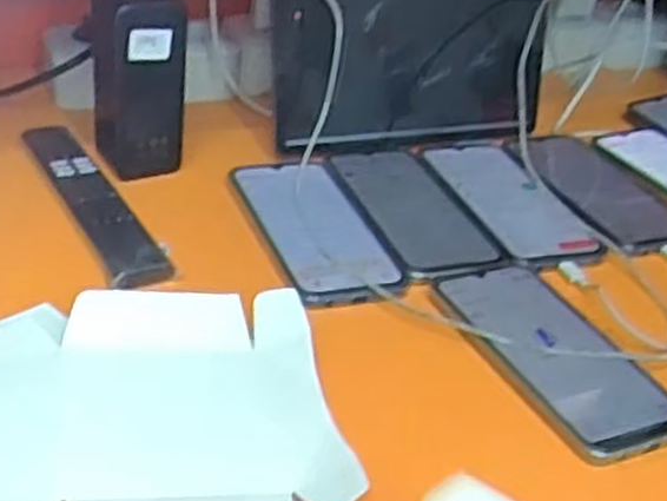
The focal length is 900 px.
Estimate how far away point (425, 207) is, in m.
0.674
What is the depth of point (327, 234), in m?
0.642
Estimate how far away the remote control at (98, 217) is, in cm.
64.3
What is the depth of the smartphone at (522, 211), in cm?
69.7
